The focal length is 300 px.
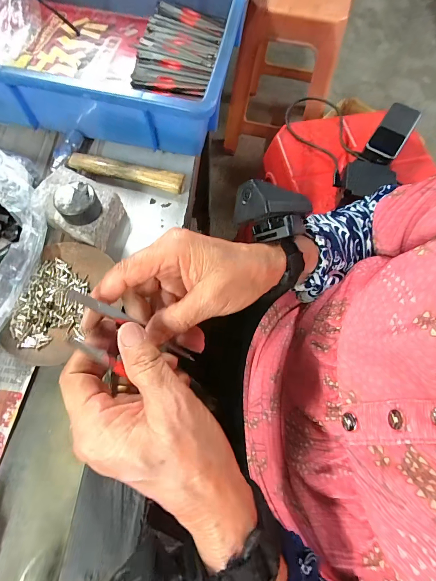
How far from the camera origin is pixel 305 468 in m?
0.244

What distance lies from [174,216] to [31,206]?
0.138 m

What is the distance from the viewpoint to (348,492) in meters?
0.202

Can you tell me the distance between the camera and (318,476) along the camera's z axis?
23.2cm

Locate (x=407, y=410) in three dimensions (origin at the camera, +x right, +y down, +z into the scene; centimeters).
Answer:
(12.0, 7.6, 19.1)

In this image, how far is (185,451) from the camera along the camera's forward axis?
14.8cm

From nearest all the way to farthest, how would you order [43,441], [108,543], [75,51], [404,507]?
[404,507] → [108,543] → [43,441] → [75,51]

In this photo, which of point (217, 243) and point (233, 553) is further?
point (217, 243)

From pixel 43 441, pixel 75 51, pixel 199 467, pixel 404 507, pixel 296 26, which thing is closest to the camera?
pixel 199 467

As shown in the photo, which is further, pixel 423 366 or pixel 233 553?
pixel 423 366

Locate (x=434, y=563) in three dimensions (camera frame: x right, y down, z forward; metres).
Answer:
(0.112, 0.141, 0.155)

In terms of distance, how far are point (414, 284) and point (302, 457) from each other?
0.166m

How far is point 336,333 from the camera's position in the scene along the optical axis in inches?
9.78

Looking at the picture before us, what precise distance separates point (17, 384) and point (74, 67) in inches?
16.67

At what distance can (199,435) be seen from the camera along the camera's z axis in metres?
0.153

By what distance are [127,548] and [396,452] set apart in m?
0.197

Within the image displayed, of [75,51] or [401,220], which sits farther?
[75,51]

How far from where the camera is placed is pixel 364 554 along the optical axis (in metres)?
0.188

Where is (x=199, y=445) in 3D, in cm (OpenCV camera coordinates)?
(-0.9, 7.8, 15.1)

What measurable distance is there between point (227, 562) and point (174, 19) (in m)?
0.603

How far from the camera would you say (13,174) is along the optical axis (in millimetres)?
295

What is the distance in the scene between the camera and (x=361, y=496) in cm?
19.3

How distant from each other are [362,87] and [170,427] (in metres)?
1.765
